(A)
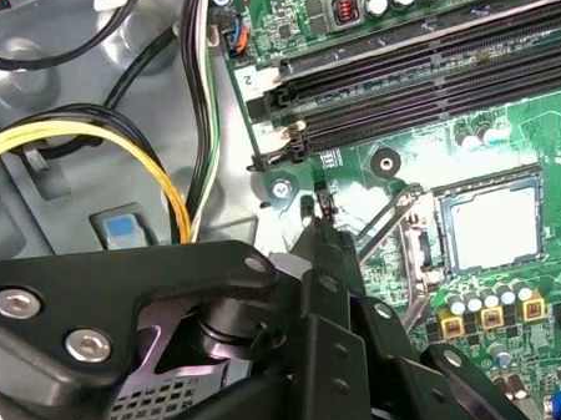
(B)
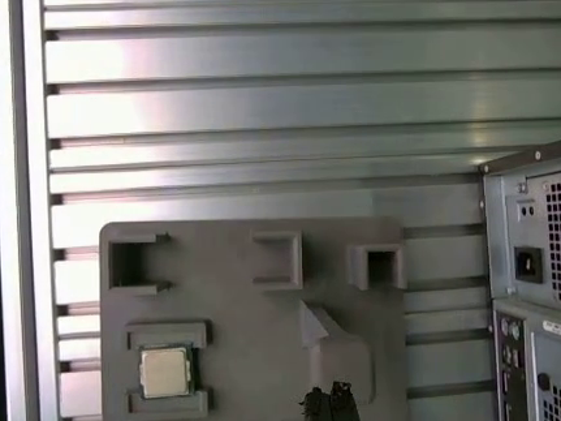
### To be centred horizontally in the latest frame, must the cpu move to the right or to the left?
Right.

